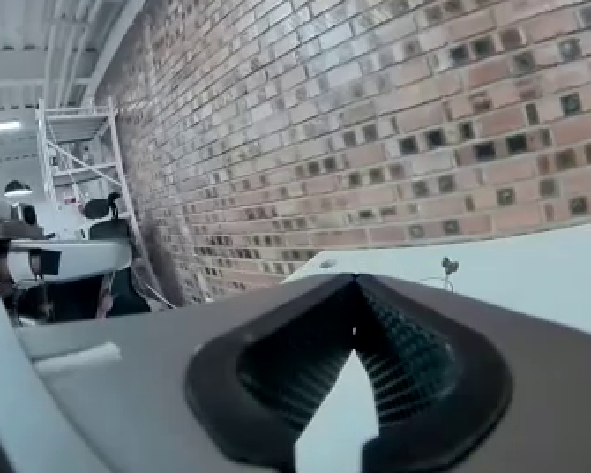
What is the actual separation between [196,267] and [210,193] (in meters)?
0.595

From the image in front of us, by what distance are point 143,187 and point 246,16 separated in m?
1.536

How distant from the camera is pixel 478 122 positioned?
0.477 m

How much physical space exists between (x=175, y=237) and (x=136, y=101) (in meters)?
0.961

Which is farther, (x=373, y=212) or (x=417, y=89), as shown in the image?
(x=373, y=212)

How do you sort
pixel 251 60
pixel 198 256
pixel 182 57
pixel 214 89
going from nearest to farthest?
pixel 251 60, pixel 214 89, pixel 182 57, pixel 198 256

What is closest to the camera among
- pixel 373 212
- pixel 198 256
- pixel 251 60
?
pixel 373 212

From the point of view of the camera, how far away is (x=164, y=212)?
1.770m

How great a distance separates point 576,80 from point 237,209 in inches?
48.94

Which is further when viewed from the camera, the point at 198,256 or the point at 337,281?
the point at 198,256

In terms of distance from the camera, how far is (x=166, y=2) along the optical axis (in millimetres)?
1099

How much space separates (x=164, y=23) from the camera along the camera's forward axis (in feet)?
3.799

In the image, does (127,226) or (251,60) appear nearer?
(251,60)

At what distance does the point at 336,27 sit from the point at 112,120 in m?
2.222

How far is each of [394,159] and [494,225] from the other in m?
0.315

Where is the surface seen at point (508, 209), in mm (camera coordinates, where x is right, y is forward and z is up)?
(505, 518, 34)

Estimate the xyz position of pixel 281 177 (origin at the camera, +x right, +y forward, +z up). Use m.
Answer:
(-0.054, 0.953, 0.207)

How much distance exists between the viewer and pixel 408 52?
504 mm

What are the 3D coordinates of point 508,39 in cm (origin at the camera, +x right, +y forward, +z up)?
(45.7, 34.6, 40.1)

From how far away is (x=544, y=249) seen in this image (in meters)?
0.441

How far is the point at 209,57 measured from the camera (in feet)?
3.252

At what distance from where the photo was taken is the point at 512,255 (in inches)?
19.17

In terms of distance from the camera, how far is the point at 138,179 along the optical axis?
196.6 centimetres
